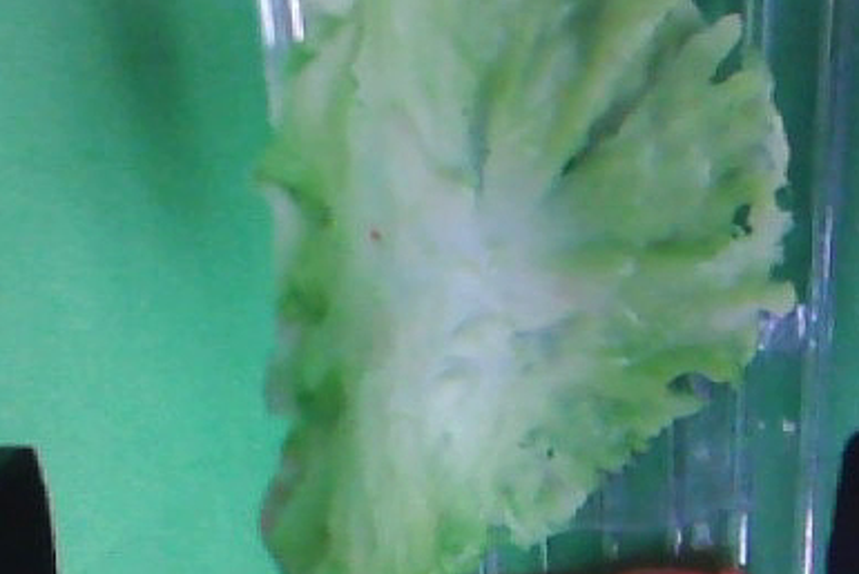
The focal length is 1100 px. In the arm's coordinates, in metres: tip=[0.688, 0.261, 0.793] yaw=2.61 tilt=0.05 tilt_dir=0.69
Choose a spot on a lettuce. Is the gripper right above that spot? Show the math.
Lettuce: at (520, 170)
Going straight down, the gripper lands at: (439, 334)
Error right in the image ≈ 0.011 m
Error up in the image ≈ 0.020 m
Image right, in the arm's axes = (cos(yaw), sin(yaw)) = (cos(2.61), sin(2.61)) = (-0.862, 0.507)
Image up, in the arm's axes = (-sin(yaw), cos(yaw)) = (-0.507, -0.862)
Move = error right * image right + error up * image up = 0.011 * (-0.862, 0.507) + 0.020 * (-0.507, -0.862) = (-0.020, -0.012) m
Goal = tip + move = (0.688, 0.261) + (-0.020, -0.012) = (0.668, 0.249) m
Length of the move = sqrt((-0.020)^2 + (-0.012)^2) = 0.023 m
Lined up (within 0.02 m)? 0.023 >= 0.02, so no
